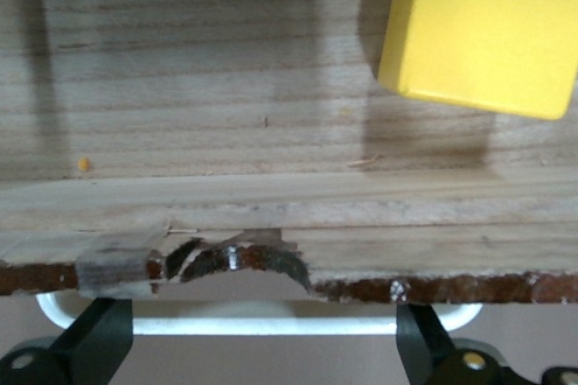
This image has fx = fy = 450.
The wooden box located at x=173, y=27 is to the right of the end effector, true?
No.
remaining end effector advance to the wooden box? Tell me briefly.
Around 2.9 cm to go.
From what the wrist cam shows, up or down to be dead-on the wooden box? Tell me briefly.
Shift up.
